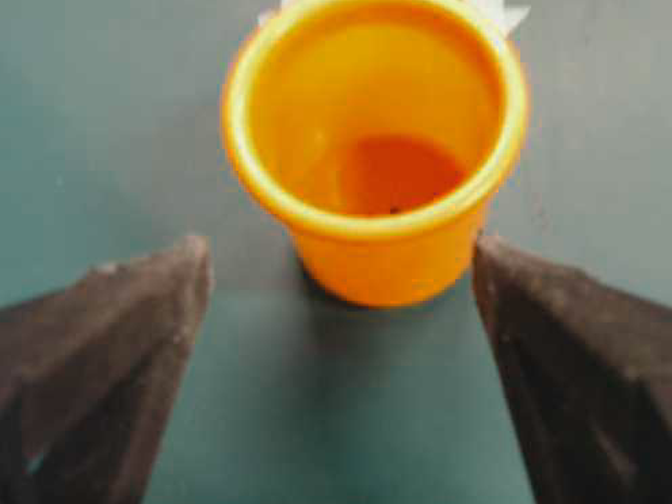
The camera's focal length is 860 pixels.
I'd like the distance from the camera to the cup at pixel (374, 134). Use meters. A rough figure will do.
=> About 0.18 m.
Taking depth into account, what's the distance between pixel (332, 105) and pixel (30, 141)? Use meters. A rough figure will do.
=> Roughly 0.10 m.
Are the camera and pixel (281, 254) separated by more than 0.4 m? (yes/no)
=> no
Give me the range from the camera to pixel (294, 399). Use meters. A rough figure will do.
=> Somewhere near 0.19 m.
Which object has the greater depth, pixel (332, 105) or pixel (30, 141)?
=> Pixel (30, 141), it's more distant.
Checking: how far is pixel (370, 182) from my camera right now? Use meters. A rough figure will do.
=> 0.19 m or so.
I'd like the distance from the camera to pixel (637, 264). Use meters. A rough figure will do.
=> I'd say 0.20 m.
i need the depth for pixel (661, 49)
Use meters. A rough figure will do.
=> That's 0.22 m.
